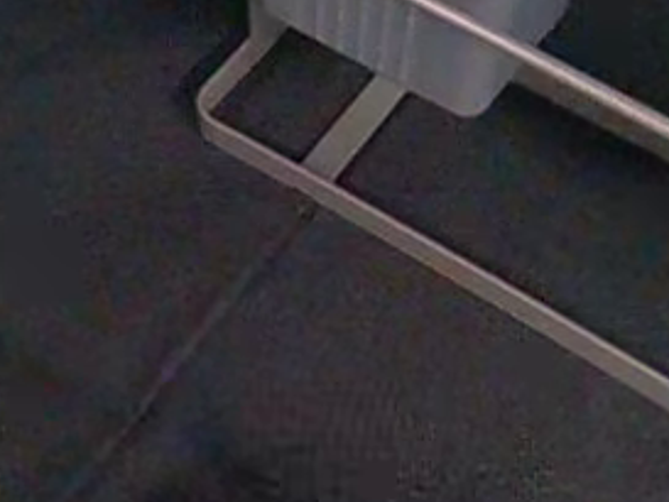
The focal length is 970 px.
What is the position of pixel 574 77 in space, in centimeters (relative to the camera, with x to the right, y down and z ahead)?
(4.0, -2.9, 16.9)

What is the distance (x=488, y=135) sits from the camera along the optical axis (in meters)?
0.26

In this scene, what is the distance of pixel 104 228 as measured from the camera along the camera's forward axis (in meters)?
0.24

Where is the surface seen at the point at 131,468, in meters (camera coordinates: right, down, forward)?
(-0.046, 0.049, 0.212)

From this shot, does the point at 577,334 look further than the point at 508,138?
No

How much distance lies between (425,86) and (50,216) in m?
0.10

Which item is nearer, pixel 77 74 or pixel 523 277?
pixel 523 277

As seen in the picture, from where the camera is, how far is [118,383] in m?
0.22

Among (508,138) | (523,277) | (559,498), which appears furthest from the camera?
(508,138)

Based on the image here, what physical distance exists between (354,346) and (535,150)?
0.07 meters

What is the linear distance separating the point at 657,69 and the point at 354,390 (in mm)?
126

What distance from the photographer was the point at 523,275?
0.792 ft

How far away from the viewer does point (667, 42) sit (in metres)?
0.28

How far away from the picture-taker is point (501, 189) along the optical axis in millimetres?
254

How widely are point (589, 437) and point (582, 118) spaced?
0.294ft

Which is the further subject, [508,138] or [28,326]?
[508,138]

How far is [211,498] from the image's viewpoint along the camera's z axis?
21.0 cm

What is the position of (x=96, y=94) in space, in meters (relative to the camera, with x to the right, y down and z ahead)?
(-0.065, -0.043, 0.264)

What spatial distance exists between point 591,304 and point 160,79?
12.8cm

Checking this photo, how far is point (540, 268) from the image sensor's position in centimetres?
24.3

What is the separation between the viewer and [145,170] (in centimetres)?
25.2

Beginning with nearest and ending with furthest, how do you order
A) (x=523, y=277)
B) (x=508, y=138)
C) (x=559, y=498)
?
(x=559, y=498) < (x=523, y=277) < (x=508, y=138)
